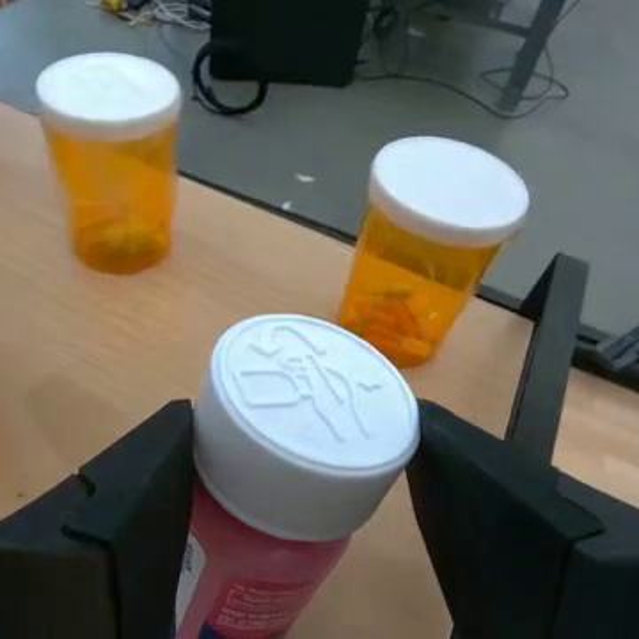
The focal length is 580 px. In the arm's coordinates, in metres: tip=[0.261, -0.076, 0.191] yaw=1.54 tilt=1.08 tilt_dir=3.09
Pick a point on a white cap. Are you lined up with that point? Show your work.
White cap: pixel (309, 400)
Spot straight below the gripper: (305, 421)
Offset right in the picture ≈ -0.002 m
Offset up in the picture ≈ -0.004 m
Picture right, in the arm's axes = (cos(yaw), sin(yaw)) = (cos(1.54), sin(1.54)) = (0.031, 1.000)
Picture up, in the arm's axes = (-sin(yaw), cos(yaw)) = (-1.000, 0.031)
Move = offset right × picture right + offset up × picture up = -0.002 × (0.031, 1.000) + (-0.004) × (-1.000, 0.031) = (0.004, -0.002) m
New position = tip + move = (0.261, -0.076) + (0.004, -0.002) = (0.265, -0.078) m
Length of the move = √(0.004² + (-0.002)²) = 0.004 m
Lined up (within 0.02 m)? 0.004 < 0.02, so yes
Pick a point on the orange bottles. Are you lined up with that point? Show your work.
Orange bottles: pixel (433, 220)
Spot straight below the gripper: (305, 421)
Offset right in the picture ≈ 0.039 m
Offset up in the picture ≈ 0.067 m
Picture right, in the arm's axes = (cos(yaw), sin(yaw)) = (cos(1.54), sin(1.54)) = (0.031, 1.000)
Picture up, in the arm's axes = (-sin(yaw), cos(yaw)) = (-1.000, 0.031)
Move = offset right × picture right + offset up × picture up = 0.039 × (0.031, 1.000) + 0.067 × (-1.000, 0.031) = (-0.066, 0.041) m
New position = tip + move = (0.261, -0.076) + (-0.066, 0.041) = (0.195, -0.035) m
Length of the move = √((-0.066)² + 0.041²) = 0.078 m
Lined up (within 0.02 m)? 0.078 ≥ 0.02, so no
